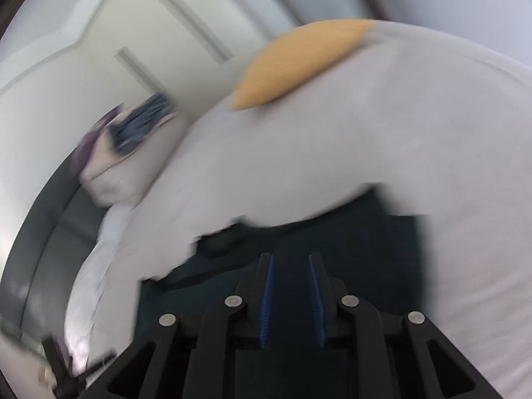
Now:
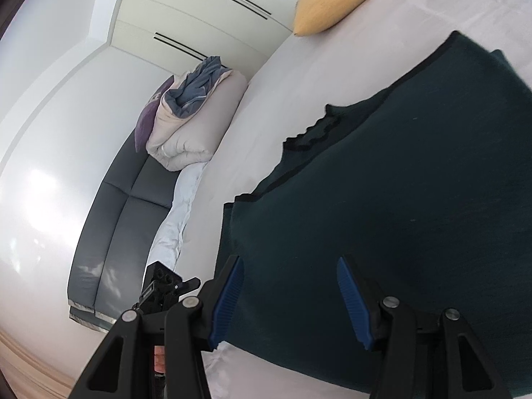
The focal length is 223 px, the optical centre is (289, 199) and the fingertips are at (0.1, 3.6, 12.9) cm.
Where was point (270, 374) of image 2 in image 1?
out of view
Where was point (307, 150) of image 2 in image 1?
[214, 258]
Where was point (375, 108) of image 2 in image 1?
[280, 236]
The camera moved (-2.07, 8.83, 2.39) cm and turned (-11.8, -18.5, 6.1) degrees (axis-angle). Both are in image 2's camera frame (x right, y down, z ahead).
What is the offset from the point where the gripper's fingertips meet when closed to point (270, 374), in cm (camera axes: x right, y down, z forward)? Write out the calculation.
Same point in image 1: out of view, so can't triangulate
Depth by eye: about 17.6 cm
Right of the camera: about -1.9 cm
Down from the camera: about 17.9 cm
From the fingertips = (right, down, depth) - fingertips = (-1.9, 17.9, 17.6) - (0.1, 3.6, 12.9) = (-2.0, 14.3, 4.7) cm
Between the fingers? no
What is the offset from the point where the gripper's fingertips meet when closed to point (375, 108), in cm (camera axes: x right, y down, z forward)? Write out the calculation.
Same point in image 1: (280, 236)
Lens distortion: too large to triangulate
Depth by eye: about 19.5 cm
Right of the camera: about 8.5 cm
Down from the camera: about -9.0 cm
From the fingertips = (right, down, depth) - fingertips = (8.5, -9.0, 19.5) - (0.1, 3.6, 12.9) = (8.4, -12.6, 6.6) cm
Between the fingers? no
